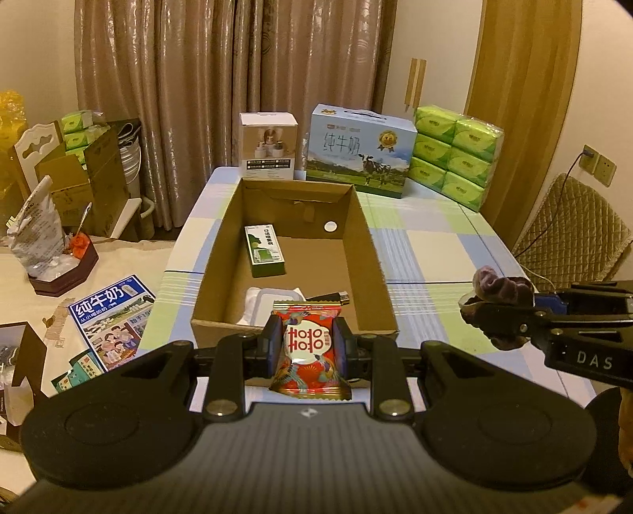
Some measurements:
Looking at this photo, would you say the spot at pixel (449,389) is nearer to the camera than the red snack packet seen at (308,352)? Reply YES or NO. YES
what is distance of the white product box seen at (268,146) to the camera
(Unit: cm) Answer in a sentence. The white product box seen at (268,146) sits 67.3 cm from the camera.
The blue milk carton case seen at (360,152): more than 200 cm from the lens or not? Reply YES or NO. NO
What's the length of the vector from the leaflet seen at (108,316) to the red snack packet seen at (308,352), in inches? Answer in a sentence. distance from the leaflet seen at (108,316) to the red snack packet seen at (308,352) is roughly 25.9 in
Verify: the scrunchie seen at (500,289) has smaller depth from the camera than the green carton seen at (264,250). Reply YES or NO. YES
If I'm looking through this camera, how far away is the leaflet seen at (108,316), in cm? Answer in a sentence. In camera coordinates, the leaflet seen at (108,316) has a depth of 57.8 cm.
